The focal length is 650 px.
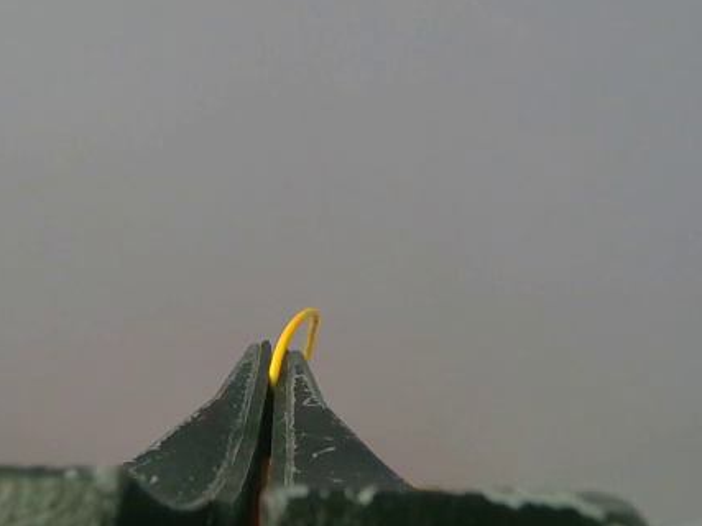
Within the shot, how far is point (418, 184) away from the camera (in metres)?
0.49

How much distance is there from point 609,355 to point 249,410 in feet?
1.91

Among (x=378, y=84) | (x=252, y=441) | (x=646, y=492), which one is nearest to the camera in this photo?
(x=252, y=441)

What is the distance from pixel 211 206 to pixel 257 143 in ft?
0.18

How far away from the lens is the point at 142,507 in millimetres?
39

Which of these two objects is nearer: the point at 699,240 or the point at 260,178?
the point at 260,178

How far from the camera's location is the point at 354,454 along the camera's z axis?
85 mm

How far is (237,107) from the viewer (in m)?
0.43

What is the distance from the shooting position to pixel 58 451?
527mm

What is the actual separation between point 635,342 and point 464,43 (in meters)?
0.34

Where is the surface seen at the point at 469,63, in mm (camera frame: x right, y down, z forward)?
(81, -138, 457)

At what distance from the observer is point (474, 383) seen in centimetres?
59.9

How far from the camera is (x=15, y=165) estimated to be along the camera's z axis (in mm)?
410

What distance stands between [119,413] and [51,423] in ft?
0.18

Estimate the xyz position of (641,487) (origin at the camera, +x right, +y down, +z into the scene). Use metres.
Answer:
(0.323, 0.250, 0.727)

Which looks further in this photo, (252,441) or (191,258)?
(191,258)

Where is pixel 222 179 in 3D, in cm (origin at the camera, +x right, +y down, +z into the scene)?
(-9.1, -5.8, 45.1)

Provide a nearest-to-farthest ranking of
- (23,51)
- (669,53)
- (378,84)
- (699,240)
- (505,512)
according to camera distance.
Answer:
(505,512) < (23,51) < (378,84) < (669,53) < (699,240)

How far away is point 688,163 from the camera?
536 mm

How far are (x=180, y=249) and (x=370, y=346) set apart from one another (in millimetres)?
184

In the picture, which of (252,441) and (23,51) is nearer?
(252,441)

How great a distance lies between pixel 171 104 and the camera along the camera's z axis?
0.42 m

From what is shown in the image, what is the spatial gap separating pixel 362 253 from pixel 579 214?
0.18 metres
